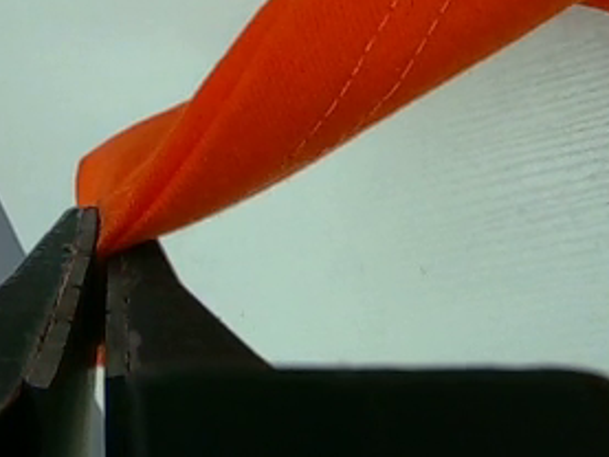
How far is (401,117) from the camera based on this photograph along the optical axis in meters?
0.327

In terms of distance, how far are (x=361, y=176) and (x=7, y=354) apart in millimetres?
269

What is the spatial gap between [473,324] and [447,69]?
224 mm

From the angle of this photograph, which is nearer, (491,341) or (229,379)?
(229,379)

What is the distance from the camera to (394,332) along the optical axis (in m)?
0.368

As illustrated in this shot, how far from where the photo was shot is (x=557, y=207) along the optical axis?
0.319 metres

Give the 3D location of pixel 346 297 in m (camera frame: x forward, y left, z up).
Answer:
(0.370, -0.016, -0.028)

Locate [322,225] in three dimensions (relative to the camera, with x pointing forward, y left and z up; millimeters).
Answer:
(359, -6, 2)

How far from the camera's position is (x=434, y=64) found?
0.455ft

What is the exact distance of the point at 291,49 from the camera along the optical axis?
13.2 centimetres

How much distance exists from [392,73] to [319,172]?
0.703ft

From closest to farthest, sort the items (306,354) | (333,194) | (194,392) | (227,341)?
(194,392) → (227,341) → (333,194) → (306,354)

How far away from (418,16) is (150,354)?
0.250ft

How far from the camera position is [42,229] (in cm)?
42.6

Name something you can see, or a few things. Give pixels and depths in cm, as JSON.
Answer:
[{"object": "cloth", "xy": [172, 165], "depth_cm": 13.0}]

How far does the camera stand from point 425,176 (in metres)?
0.333

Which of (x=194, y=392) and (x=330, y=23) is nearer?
(x=194, y=392)

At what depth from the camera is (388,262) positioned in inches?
13.97
